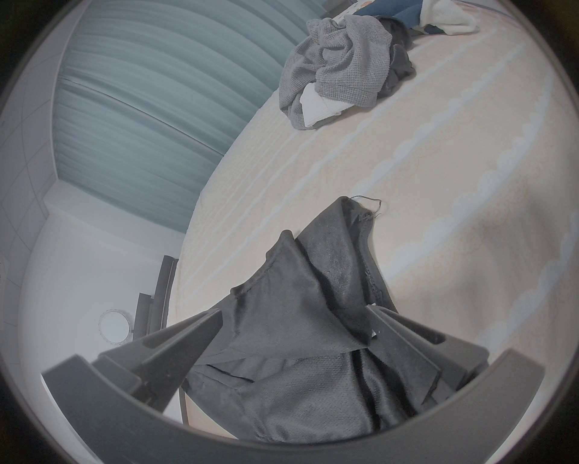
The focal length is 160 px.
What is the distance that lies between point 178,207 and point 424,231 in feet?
7.93

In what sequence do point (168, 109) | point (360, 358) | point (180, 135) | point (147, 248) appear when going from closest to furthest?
point (360, 358) < point (168, 109) < point (180, 135) < point (147, 248)

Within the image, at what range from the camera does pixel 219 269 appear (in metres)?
0.33

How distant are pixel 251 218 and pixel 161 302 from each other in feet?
7.48

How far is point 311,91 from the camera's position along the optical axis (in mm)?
200

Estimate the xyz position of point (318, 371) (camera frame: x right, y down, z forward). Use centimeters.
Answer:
(2.4, 11.4, 10.0)

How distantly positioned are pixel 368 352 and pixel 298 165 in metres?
0.24

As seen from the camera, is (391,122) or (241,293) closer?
(391,122)

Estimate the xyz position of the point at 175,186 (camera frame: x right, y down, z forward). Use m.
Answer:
(-1.363, -0.552, 1.597)

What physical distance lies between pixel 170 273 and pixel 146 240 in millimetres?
617

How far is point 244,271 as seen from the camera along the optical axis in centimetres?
24.2

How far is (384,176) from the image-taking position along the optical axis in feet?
0.41

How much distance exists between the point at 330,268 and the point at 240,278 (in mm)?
168

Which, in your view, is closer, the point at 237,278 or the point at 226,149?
the point at 237,278

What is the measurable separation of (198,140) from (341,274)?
1724mm

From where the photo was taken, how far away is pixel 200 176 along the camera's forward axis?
1.57m

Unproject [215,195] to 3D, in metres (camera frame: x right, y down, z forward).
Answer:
(-0.346, -0.171, 0.687)

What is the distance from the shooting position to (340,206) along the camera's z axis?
0.460 feet

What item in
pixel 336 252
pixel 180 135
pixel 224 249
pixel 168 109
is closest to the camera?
pixel 336 252

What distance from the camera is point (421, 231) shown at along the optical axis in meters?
0.09

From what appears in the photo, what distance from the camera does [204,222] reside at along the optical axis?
0.67 m

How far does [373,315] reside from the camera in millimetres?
76

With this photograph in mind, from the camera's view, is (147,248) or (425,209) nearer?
(425,209)
